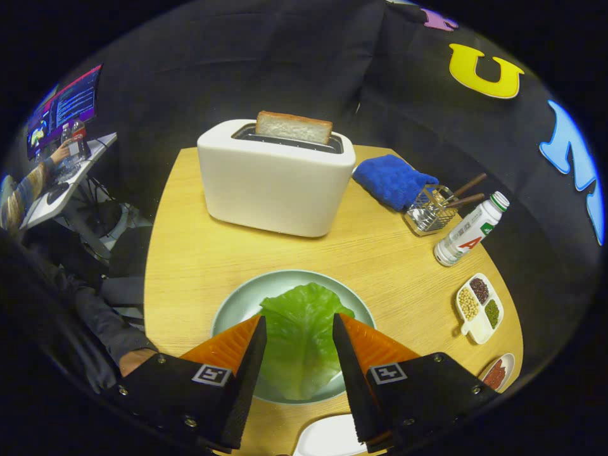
Q: Give the pixel coordinates of the toaster. Write "NOT_FOUND" for anything that's not in the picture.
A: [273, 183]
Q: Estimate how far the lettuce at [301, 342] lies from pixel [268, 246] in the physical scene. Roughly is fine. Write "NOT_FOUND" for anything that's not in the picture.
A: The Euclidean distance from pixel [268, 246] to the lettuce at [301, 342] measures 18 cm.
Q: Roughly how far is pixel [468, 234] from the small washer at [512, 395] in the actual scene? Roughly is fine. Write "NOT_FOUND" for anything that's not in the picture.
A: NOT_FOUND
